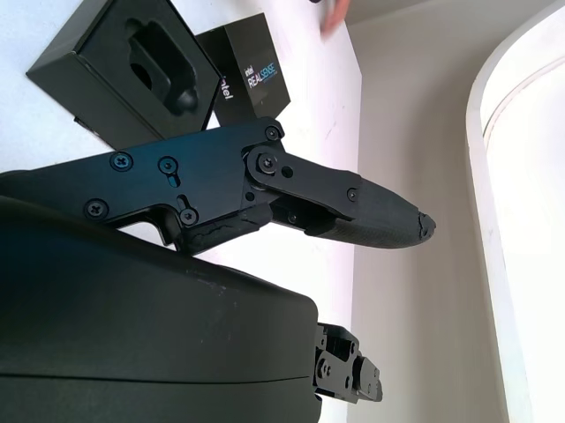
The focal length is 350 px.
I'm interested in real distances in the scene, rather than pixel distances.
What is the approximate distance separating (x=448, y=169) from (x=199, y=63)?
59.0 centimetres

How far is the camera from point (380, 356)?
22.66 inches

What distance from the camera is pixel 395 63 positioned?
2.942 feet

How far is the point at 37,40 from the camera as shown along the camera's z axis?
0.564 feet

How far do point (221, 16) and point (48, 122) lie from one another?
219mm

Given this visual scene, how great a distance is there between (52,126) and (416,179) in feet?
2.126

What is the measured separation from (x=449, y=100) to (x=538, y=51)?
7.49 inches

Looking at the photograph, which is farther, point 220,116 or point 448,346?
point 448,346

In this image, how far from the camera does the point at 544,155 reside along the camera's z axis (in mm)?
646

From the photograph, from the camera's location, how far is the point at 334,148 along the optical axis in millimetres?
636

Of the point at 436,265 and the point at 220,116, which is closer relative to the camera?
the point at 220,116

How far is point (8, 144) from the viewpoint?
15.7 centimetres

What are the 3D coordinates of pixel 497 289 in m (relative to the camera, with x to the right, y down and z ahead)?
(0.283, 0.105, 0.469)

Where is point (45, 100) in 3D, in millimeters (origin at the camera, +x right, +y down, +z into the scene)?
(-123, -56, 173)

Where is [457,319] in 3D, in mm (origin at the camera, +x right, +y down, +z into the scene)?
(268, 171, 550)

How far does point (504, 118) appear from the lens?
0.711 m

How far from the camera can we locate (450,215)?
2.083 feet

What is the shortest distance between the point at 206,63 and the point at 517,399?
494 mm

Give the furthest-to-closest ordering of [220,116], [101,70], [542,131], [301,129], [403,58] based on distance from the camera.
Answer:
[403,58] > [542,131] > [301,129] > [220,116] > [101,70]

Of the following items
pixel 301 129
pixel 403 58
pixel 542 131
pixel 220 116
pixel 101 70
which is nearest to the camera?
pixel 101 70

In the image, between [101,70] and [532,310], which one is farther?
[532,310]

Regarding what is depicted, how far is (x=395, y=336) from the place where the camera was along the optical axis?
22.81 inches

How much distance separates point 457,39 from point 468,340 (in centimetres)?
71.9
